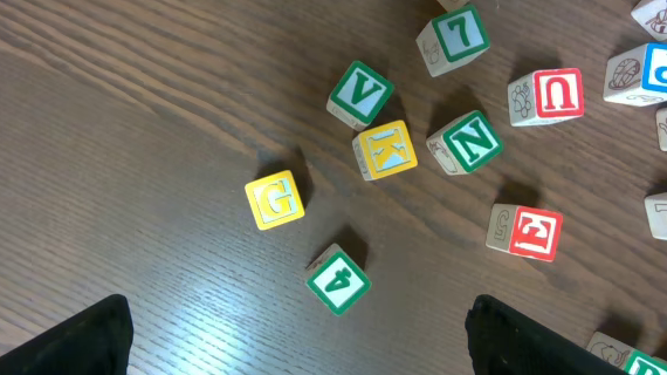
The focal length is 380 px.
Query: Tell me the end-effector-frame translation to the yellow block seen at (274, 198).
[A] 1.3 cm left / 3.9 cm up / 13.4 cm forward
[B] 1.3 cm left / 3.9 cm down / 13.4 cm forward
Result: [B]
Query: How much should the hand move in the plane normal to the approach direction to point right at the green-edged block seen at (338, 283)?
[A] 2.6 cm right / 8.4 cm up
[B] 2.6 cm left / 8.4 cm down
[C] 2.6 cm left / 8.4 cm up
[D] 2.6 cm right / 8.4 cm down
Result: [D]
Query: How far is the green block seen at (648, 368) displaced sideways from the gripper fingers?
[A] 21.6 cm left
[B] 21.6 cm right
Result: [B]
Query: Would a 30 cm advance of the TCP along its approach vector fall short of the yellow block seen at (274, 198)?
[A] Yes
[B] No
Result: [B]
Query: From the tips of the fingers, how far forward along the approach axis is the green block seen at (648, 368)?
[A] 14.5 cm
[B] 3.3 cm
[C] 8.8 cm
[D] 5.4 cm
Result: [C]
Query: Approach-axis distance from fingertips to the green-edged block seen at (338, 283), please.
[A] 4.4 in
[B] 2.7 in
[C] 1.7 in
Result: [A]
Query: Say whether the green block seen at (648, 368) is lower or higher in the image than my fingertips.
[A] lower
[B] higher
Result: [A]
